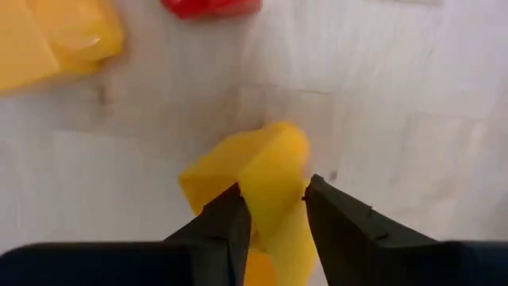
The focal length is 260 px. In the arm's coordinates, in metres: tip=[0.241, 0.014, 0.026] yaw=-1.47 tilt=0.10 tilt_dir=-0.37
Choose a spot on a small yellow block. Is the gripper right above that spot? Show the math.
Small yellow block: pixel (263, 171)
Going straight down, the gripper lands at: (280, 187)
Offset right in the picture ≈ -0.009 m
Offset up in the picture ≈ 0.011 m
Picture right, in the arm's axes = (cos(yaw), sin(yaw)) = (cos(-1.47), sin(-1.47)) = (0.101, -0.995)
Picture up, in the arm's axes = (-sin(yaw), cos(yaw)) = (0.995, 0.101)
Move = offset right · picture right + offset up · picture up = -0.009 · (0.101, -0.995) + 0.011 · (0.995, 0.101) = (0.010, 0.010) m
Target = tip + move = (0.241, 0.014) + (0.010, 0.010) = (0.251, 0.024) m
Distance to move = √(0.010² + 0.010²) = 0.014 m
Lined up (within 0.02 m)? 0.014 < 0.02, so yes
